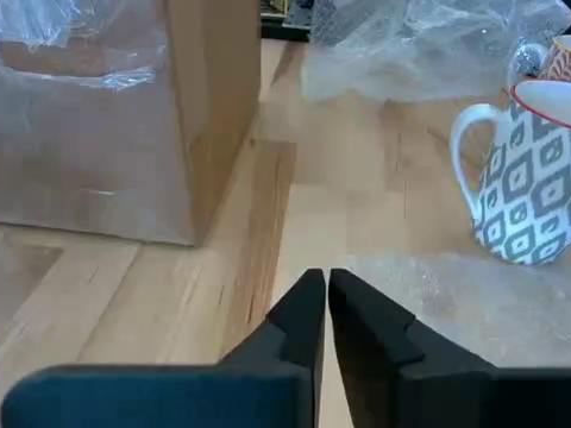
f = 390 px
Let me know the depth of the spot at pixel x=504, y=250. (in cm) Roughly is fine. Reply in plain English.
The spot at pixel x=504, y=250 is at a depth of 26 cm.

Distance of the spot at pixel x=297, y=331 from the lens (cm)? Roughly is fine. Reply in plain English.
From the lens, the spot at pixel x=297, y=331 is about 7 cm away.

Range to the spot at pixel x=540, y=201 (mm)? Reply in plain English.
The estimated depth of the spot at pixel x=540, y=201 from the camera is 228 mm.

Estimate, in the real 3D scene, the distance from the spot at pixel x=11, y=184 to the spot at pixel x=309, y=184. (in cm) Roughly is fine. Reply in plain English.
The distance separating the spot at pixel x=11, y=184 and the spot at pixel x=309, y=184 is roughly 21 cm.

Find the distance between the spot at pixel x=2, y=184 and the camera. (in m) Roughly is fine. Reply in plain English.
From the viewpoint of this photo, the spot at pixel x=2, y=184 is 0.24 m away.

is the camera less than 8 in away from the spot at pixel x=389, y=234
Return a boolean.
false

